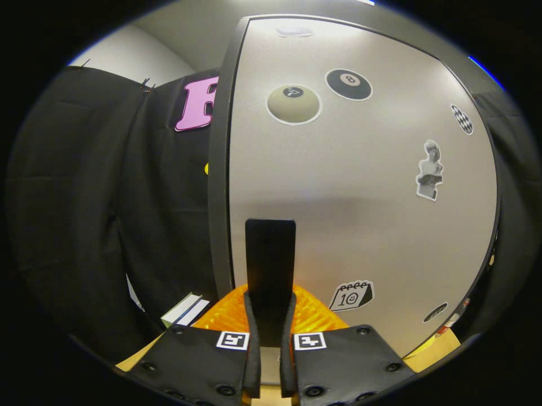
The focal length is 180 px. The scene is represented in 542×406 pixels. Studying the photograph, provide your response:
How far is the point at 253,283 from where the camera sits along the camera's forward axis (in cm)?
10.4

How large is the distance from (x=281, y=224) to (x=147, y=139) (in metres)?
0.757

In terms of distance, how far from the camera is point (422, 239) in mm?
130

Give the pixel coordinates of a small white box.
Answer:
(186, 309)

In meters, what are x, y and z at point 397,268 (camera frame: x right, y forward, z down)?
(0.119, 0.135, 0.069)

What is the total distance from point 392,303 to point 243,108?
0.267 m

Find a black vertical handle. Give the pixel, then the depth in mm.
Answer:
(270, 254), 104 mm

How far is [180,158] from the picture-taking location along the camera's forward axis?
0.566m

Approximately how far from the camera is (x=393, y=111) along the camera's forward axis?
12.5 centimetres

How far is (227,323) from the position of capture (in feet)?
0.239

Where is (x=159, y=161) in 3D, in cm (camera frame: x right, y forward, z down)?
(-40.5, 57.1, -17.7)

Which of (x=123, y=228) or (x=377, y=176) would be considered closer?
(x=377, y=176)

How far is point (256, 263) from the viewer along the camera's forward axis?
10.5cm

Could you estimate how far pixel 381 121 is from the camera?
12.8cm

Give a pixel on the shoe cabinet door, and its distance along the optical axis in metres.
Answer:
(361, 186), 0.134 metres

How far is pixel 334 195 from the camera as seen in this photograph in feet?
0.449

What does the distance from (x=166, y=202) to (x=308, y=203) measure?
570 mm

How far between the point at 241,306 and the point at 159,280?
0.667 metres

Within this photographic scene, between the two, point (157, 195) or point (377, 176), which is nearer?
point (377, 176)
